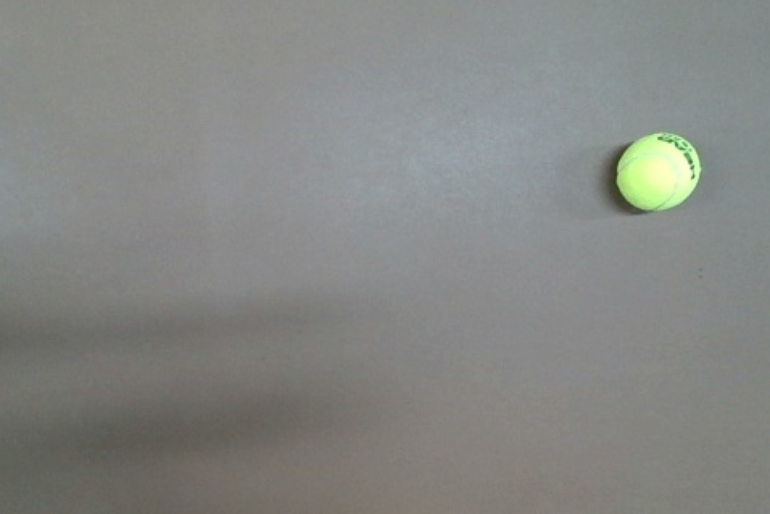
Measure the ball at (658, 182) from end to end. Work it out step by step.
Physical size: about 6.4 cm
Endpoints: (658, 134), (658, 210)
Size in the image = 210 - 134 = 76 px
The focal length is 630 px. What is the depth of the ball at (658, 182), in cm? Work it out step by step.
Distance = focal length * physical size / size in the image = 630 * 6.4 / 76 = 53.1 cm
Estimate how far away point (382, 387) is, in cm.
62.7
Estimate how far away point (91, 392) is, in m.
0.63
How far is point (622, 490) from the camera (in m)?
0.64
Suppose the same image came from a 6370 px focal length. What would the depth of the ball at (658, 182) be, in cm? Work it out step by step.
Distance = focal length * physical size / size in the image = 6370 * 6.4 / 76 = 536.4 cm
